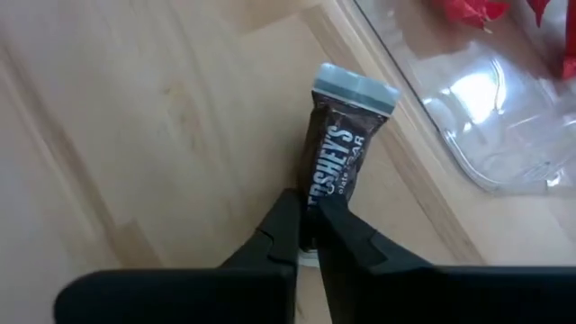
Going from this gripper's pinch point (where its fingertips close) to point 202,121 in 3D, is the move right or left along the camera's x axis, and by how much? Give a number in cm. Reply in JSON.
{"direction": "left", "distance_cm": 3.9}

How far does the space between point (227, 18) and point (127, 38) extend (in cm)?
3.5

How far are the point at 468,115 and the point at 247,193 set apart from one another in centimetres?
9.6

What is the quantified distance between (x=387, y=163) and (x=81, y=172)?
10.3cm

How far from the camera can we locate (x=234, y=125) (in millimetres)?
101

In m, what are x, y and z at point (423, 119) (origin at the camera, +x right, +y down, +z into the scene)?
(0.054, -0.016, 0.117)

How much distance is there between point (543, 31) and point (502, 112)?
5.1 cm

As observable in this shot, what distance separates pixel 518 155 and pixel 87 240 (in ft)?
0.537

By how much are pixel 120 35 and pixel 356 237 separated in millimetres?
99

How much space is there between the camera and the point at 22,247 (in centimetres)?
8.3

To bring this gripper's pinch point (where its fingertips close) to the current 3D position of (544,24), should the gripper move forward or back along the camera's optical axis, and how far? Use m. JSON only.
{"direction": "forward", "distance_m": 0.030}

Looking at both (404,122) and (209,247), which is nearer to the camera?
(209,247)

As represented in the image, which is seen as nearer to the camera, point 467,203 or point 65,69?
point 65,69

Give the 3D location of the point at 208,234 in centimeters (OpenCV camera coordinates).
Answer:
(-2.5, 2.4, 9.4)

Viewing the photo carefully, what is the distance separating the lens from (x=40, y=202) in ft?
0.281

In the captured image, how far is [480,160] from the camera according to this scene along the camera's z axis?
0.391 ft

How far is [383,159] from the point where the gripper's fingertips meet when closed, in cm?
3.2

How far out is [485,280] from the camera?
35 millimetres

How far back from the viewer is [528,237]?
0.118 metres

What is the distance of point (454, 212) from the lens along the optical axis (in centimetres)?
11.3

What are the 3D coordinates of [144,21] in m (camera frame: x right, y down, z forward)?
(-0.049, -0.048, 0.101)

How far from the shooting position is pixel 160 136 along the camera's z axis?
0.314 ft

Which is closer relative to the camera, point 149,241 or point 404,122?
point 149,241

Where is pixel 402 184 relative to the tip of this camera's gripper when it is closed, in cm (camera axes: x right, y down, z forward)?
(3.3, -0.9, 0.1)

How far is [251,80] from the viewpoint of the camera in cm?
10.5
